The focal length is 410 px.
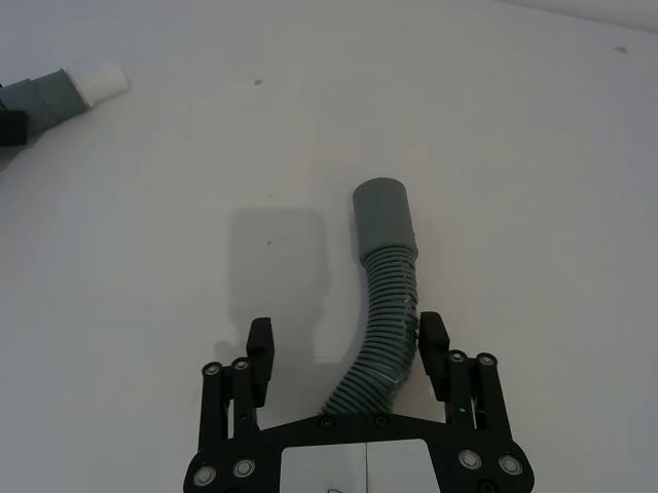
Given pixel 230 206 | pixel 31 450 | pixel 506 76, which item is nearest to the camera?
pixel 31 450

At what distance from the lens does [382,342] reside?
167 millimetres

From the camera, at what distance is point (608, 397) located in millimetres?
184

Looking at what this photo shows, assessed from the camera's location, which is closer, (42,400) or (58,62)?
(42,400)

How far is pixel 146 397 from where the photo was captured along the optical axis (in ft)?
0.58

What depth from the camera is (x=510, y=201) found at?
0.787 feet

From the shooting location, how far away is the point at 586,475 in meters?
0.17

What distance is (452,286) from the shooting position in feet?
0.68

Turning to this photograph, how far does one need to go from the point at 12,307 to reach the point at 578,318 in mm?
283

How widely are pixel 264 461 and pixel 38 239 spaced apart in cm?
19.2

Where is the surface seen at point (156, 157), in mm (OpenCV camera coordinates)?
(-106, -54, 244)

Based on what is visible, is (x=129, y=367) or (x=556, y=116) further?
(x=556, y=116)

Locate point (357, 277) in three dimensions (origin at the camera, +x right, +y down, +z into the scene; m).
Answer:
(0.013, 0.016, 0.208)

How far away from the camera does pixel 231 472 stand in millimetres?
100

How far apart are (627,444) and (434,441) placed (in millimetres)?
128

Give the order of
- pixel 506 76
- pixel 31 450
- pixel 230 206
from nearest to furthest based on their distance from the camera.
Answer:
pixel 31 450 → pixel 230 206 → pixel 506 76

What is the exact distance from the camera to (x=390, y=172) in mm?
249

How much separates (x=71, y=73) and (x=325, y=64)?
177mm

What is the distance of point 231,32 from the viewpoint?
302 millimetres

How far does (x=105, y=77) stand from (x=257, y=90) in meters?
0.10

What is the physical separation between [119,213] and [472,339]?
200mm

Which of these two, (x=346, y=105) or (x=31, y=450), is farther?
(x=346, y=105)

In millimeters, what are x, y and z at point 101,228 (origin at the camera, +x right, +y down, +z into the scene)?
(-127, -10, 221)
